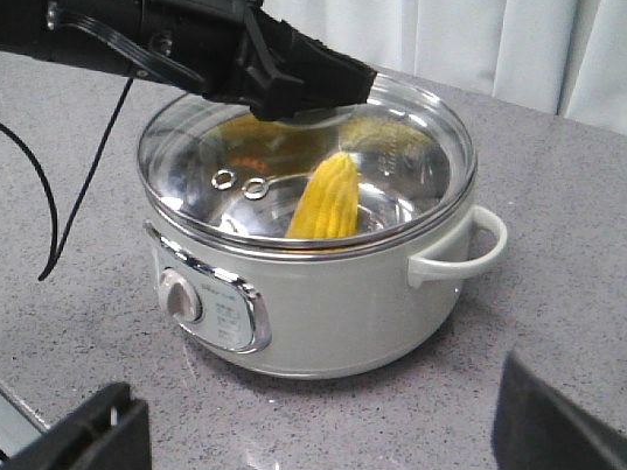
The gap from the gripper tips to the pot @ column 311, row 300 is around 23.3 centimeters.
